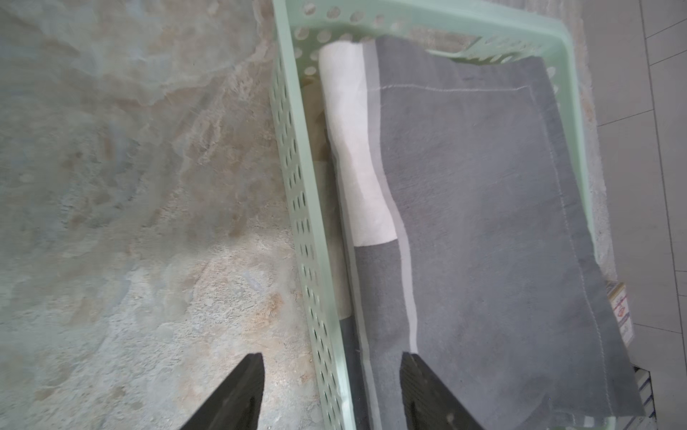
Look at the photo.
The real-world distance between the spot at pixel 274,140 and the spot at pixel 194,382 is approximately 0.17 m.
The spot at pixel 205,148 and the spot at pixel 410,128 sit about 0.14 m from each other.
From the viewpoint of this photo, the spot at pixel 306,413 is 0.19 m away.
